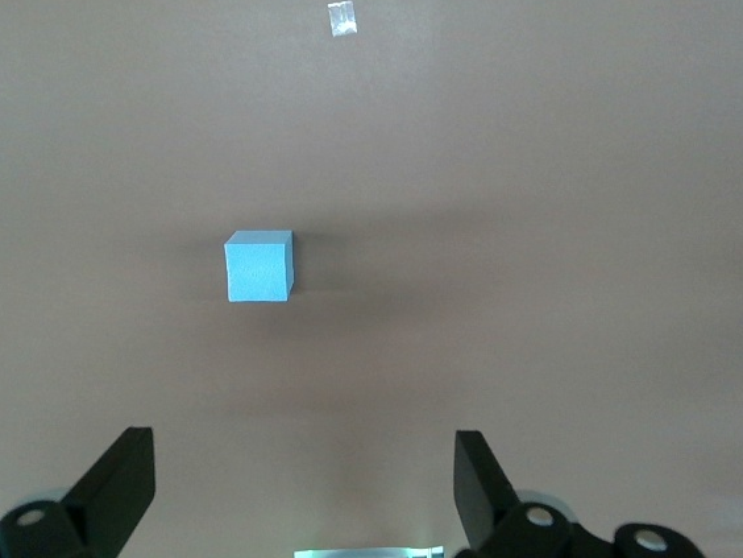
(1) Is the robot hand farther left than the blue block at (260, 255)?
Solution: Nope.
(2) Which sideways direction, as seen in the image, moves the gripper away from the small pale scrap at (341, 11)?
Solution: left
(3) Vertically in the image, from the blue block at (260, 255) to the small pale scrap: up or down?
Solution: up
